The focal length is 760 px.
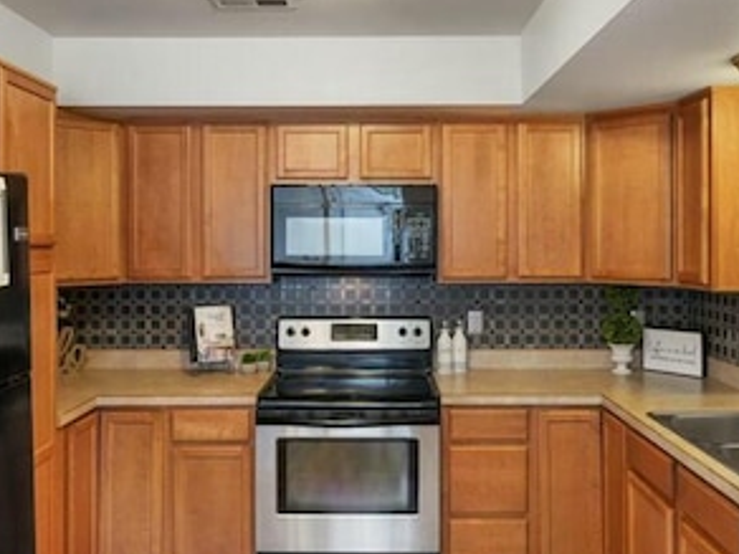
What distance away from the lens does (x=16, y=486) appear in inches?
81.4

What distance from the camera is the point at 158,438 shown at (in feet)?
10.8

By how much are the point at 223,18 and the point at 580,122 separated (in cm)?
169

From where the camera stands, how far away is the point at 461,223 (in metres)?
3.56

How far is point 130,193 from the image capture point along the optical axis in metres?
3.58

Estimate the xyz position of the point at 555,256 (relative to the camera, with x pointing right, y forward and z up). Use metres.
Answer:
(0.88, 3.57, 0.10)

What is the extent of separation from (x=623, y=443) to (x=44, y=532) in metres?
2.18

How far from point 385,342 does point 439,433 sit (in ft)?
2.22

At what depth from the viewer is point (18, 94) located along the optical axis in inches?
101

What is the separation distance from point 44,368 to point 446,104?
1.93 m

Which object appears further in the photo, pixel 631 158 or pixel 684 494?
pixel 631 158

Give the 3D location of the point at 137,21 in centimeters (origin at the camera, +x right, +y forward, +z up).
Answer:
(-95, 307, 105)

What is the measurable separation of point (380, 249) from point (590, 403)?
113 centimetres

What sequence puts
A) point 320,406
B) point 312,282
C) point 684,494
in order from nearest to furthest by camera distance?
point 684,494, point 320,406, point 312,282

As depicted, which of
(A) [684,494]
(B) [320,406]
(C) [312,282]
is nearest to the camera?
(A) [684,494]

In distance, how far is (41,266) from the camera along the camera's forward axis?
106 inches

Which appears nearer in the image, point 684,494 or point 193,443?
point 684,494

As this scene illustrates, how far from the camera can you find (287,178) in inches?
140

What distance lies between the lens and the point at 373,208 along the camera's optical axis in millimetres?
3473

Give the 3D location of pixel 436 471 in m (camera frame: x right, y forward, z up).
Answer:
(0.28, 3.18, -0.80)

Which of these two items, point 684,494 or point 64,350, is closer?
point 684,494

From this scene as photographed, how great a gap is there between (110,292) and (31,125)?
1387 millimetres

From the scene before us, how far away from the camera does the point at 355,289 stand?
3.83 metres
